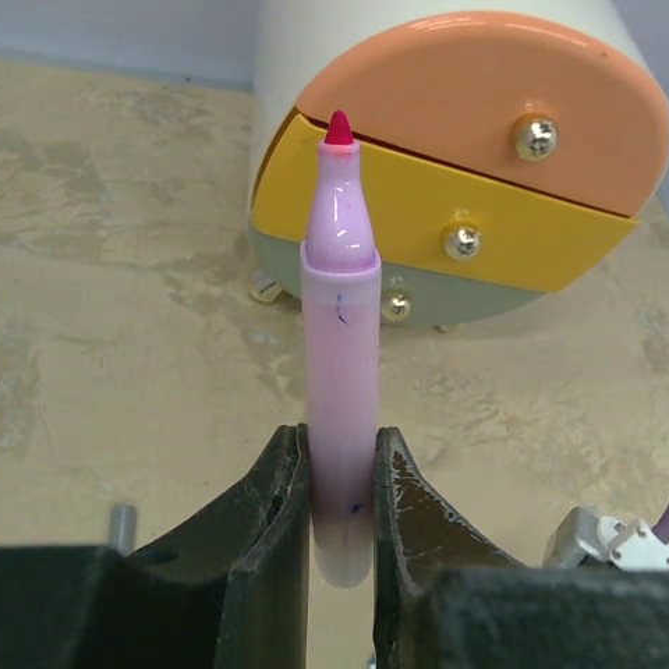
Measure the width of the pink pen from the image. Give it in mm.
14 mm
